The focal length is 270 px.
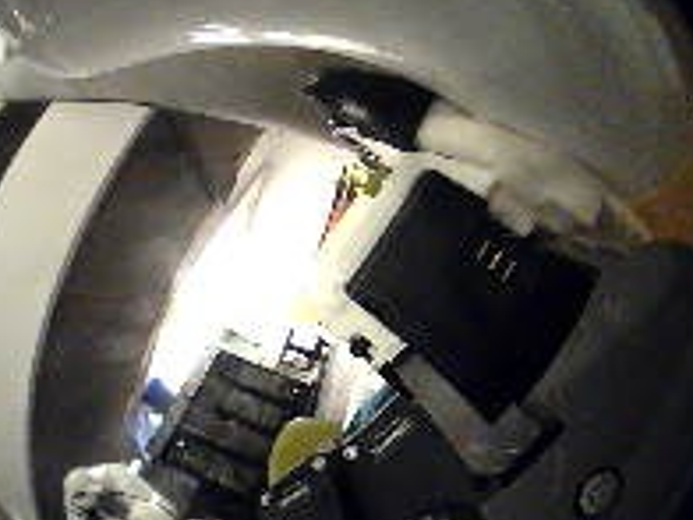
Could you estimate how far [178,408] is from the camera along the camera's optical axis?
280.0 centimetres

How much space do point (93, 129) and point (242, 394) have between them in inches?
149.72

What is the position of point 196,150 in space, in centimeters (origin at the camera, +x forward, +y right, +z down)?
(202.1, -127.2, -100.0)

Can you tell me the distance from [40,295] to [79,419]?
1434mm

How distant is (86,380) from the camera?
1.46 meters

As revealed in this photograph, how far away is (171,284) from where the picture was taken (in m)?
2.58

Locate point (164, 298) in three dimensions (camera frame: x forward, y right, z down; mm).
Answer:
(2519, -1993, 453)

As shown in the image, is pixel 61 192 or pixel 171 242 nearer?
pixel 61 192

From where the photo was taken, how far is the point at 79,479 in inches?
10.94

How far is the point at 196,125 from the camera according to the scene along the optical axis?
188.7 centimetres

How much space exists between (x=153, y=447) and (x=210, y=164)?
3512mm

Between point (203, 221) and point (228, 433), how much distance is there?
291.4 cm

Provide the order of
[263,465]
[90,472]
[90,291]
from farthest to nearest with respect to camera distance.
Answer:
[263,465], [90,291], [90,472]

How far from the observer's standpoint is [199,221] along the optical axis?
274.9cm

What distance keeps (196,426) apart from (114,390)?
1.40 metres

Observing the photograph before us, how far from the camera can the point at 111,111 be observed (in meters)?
1.35

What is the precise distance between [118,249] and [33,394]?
4.339 feet

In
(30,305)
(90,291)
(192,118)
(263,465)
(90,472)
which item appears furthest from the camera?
(263,465)

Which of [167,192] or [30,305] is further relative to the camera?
[167,192]

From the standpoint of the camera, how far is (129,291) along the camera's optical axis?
6.028 ft

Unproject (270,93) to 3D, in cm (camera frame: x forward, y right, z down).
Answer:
(141.6, -39.7, -100.6)

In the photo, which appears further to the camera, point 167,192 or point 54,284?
point 167,192

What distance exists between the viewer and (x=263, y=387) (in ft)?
12.23
